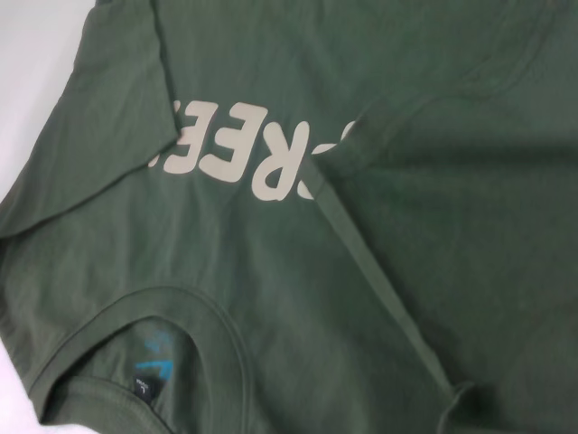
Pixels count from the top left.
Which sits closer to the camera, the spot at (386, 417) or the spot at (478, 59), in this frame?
the spot at (386, 417)
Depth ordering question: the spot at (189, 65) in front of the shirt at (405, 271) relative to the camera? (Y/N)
N
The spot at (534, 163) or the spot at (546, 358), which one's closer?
the spot at (546, 358)
